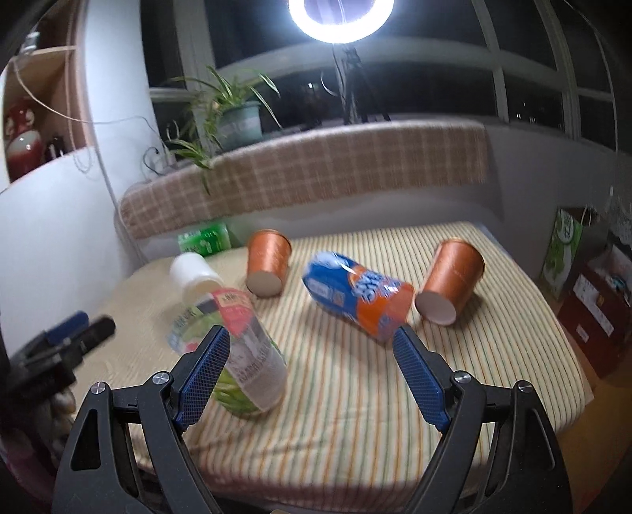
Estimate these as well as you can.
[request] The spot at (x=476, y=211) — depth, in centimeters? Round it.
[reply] Estimated at 45 cm.
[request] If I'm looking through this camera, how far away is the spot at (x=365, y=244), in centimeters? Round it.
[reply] The camera is 42 cm from the spot at (x=365, y=244).
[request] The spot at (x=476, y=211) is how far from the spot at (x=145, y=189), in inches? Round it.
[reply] About 31 in, straight-line.
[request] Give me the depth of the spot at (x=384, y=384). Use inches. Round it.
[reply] 8 in or so.
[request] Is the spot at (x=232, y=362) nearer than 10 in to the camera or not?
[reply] Yes
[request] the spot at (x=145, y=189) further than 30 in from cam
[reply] No
